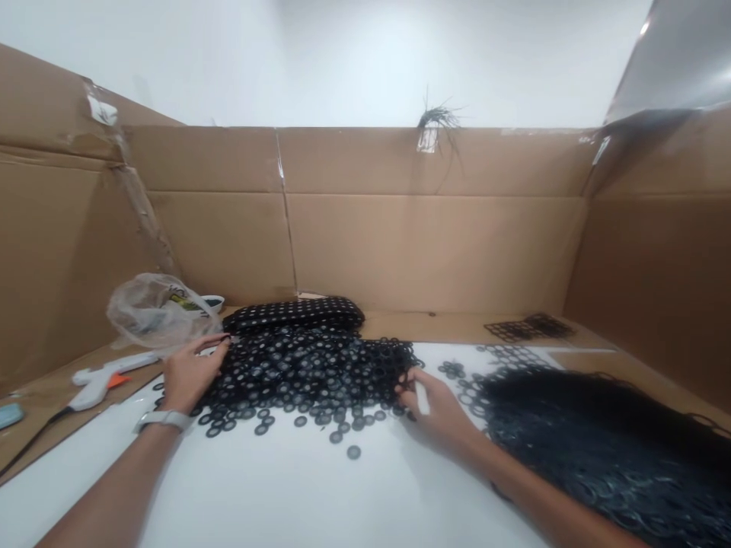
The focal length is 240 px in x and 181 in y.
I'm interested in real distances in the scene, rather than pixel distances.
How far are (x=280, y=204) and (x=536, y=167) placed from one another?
0.620 m

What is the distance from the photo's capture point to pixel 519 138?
524mm

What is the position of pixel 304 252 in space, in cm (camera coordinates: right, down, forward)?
(-17.4, -8.1, 68.5)

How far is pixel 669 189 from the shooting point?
46.1 centimetres

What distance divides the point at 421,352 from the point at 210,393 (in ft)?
1.403

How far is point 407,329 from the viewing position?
26.03 inches

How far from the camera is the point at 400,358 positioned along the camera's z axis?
501 mm

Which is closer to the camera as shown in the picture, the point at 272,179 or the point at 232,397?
the point at 232,397

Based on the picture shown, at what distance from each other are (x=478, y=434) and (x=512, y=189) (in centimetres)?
63.8

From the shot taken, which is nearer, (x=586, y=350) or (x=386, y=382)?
(x=386, y=382)

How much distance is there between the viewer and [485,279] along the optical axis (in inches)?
27.66

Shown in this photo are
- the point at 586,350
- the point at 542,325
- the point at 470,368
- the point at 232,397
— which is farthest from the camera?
the point at 542,325

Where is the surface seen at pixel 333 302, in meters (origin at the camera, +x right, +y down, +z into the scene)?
(-0.090, 0.107, 0.685)

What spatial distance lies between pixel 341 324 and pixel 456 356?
11.54 inches

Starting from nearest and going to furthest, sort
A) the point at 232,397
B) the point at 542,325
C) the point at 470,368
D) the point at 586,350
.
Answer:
the point at 232,397 < the point at 470,368 < the point at 586,350 < the point at 542,325

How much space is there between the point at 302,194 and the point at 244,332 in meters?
0.467

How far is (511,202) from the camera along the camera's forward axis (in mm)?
593

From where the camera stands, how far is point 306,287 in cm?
74.5

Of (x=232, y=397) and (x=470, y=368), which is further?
(x=470, y=368)

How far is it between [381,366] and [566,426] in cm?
29.7

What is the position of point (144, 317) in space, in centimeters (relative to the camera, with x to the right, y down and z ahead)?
(-51.8, 13.7, 56.8)

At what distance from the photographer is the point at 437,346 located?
58.9cm

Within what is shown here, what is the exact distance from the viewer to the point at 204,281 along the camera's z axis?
778 mm
